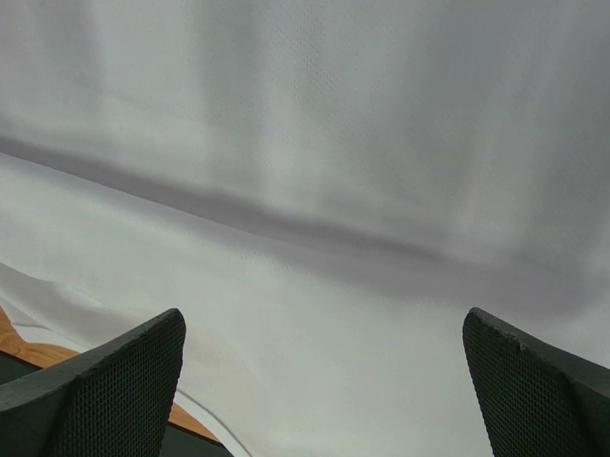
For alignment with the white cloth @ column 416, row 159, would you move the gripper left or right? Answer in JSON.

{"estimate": "right"}

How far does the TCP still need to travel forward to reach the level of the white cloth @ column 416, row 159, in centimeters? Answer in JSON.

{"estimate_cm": 5.2}

